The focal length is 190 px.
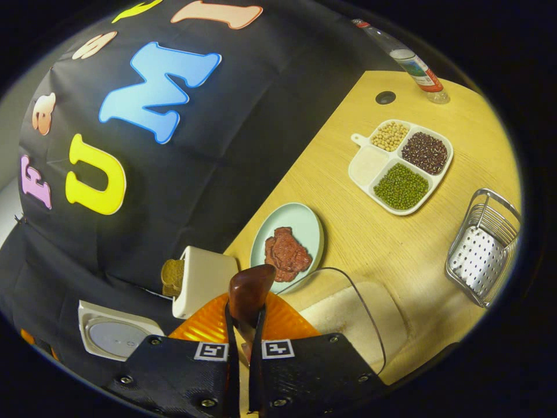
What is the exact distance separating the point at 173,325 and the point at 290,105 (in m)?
1.23

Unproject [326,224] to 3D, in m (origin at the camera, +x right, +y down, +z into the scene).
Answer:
(0.090, 0.033, 0.339)

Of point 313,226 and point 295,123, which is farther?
point 295,123

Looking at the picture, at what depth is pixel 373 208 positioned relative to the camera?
0.884ft

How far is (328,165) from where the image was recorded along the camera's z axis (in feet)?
1.28

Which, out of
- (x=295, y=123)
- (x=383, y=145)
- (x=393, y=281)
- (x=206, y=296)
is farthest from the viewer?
(x=295, y=123)

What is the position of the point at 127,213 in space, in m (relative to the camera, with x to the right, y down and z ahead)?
(-0.531, 0.018, 0.504)

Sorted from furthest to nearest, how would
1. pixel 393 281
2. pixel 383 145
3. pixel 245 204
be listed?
pixel 245 204
pixel 383 145
pixel 393 281

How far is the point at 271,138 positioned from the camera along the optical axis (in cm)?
49.0

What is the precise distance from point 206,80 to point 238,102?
11.7cm

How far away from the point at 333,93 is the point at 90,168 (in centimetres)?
84.3

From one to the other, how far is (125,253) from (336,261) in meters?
0.82

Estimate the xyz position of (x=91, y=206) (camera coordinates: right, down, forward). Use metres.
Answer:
(-0.692, -0.014, 0.434)

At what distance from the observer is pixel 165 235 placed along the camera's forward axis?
1.948 ft

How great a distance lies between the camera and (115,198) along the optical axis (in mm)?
455

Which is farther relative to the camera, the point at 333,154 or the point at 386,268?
the point at 333,154

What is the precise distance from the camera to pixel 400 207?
0.724 feet

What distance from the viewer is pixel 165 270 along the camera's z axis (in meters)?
0.36

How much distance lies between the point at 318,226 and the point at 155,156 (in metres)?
0.49

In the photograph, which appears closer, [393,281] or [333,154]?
[393,281]

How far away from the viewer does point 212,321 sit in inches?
3.32

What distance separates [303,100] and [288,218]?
1.226 ft

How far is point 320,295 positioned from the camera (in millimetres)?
272
